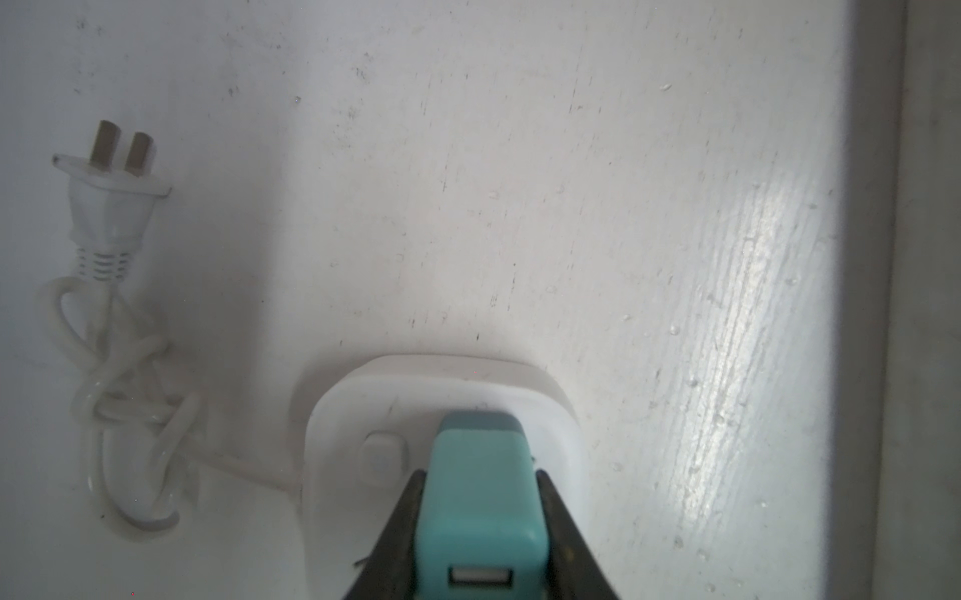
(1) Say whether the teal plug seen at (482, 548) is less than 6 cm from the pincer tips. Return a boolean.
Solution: true
